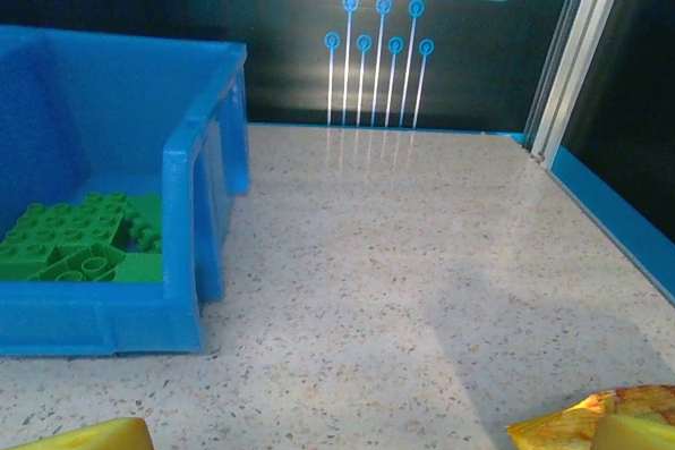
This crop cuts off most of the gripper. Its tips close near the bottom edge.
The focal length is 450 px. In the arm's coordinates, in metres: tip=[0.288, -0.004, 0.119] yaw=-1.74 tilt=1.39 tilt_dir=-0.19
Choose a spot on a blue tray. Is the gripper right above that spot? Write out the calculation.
Blue tray: at (107, 113)
Spot straight below the gripper: below the image
Error right in the image ~ -0.203 m
Error up in the image ~ 0.304 m
Image right, in the arm's axes = (cos(yaw), sin(yaw)) = (cos(-1.74), sin(-1.74)) = (-0.168, -0.986)
Image up, in the arm's axes = (-sin(yaw), cos(yaw)) = (0.986, -0.168)
Move = error right * image right + error up * image up = -0.203 * (-0.168, -0.986) + 0.304 * (0.986, -0.168) = (0.334, 0.149) m
Target = tip + move = (0.288, -0.004) + (0.334, 0.149) = (0.622, 0.145) m
Distance to move = sqrt(0.334**2 + 0.149**2) = 0.366 m
Lined up (within 0.02 m)? 0.366 >= 0.02, so no
